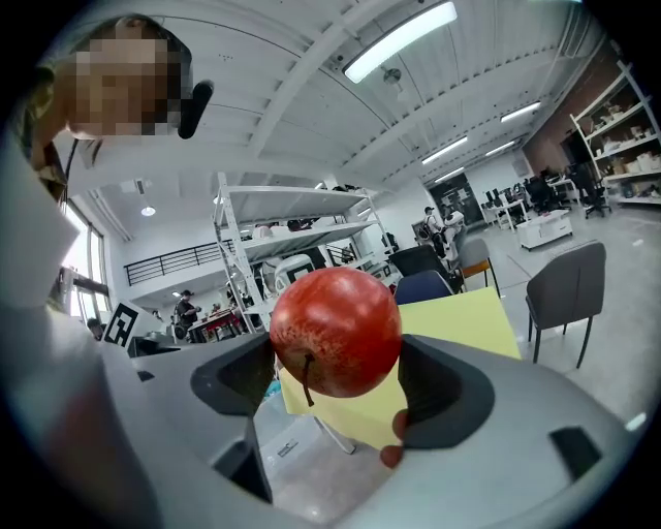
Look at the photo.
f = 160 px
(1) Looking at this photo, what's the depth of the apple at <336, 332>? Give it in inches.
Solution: About 2.5 in from the camera.
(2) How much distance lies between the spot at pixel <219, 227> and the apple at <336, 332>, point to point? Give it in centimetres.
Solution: roughly 170.4 cm
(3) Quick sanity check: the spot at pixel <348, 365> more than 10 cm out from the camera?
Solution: no
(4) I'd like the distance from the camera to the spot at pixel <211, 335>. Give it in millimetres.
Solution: 3895 mm.
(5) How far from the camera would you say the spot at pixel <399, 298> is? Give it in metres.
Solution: Roughly 1.038 m.
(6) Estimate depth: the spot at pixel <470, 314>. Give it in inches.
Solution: I'd estimate 17.3 in.
